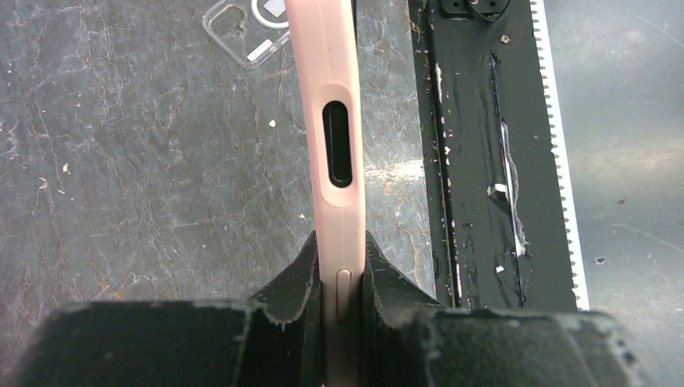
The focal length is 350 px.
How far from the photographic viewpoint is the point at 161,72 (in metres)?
0.35

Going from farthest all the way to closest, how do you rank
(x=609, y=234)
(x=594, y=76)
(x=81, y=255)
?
(x=594, y=76)
(x=609, y=234)
(x=81, y=255)

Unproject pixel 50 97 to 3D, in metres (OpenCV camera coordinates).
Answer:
(-0.297, -0.096, 0.344)

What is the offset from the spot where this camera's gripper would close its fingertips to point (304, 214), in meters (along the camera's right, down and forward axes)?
(-0.040, 0.001, 0.189)

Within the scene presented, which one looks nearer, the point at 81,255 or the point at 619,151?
the point at 81,255

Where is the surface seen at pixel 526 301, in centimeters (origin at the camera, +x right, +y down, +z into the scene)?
(17.1, 10.3, 33.2)

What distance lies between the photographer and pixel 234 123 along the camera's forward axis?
1.145 ft

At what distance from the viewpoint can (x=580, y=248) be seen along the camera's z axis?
1.127 feet

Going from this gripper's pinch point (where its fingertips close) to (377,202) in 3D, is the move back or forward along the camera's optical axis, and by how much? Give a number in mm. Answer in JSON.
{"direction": "forward", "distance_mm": 195}

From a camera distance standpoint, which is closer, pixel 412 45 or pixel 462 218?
pixel 462 218

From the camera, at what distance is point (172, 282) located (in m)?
0.32

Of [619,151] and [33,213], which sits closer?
[33,213]

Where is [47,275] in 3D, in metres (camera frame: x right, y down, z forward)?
(-0.278, 0.075, 0.320)

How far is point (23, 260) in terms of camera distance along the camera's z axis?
0.32 meters

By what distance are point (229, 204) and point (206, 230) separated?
33 millimetres

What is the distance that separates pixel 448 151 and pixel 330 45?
12.14 inches

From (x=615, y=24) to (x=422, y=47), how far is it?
219mm

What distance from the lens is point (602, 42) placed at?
378 millimetres

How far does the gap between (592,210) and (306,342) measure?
1.264 ft

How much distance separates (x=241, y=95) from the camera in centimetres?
35.4

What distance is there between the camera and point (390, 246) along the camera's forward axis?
1.111 feet

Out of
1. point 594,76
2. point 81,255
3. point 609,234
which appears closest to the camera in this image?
point 81,255

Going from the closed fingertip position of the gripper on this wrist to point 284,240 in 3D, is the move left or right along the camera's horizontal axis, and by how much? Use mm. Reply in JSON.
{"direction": "left", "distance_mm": 59}

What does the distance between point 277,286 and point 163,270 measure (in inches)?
11.35

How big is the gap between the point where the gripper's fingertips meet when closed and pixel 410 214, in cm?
20.5

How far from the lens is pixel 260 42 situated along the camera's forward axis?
1.190ft

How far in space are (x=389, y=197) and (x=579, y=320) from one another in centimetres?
31.3
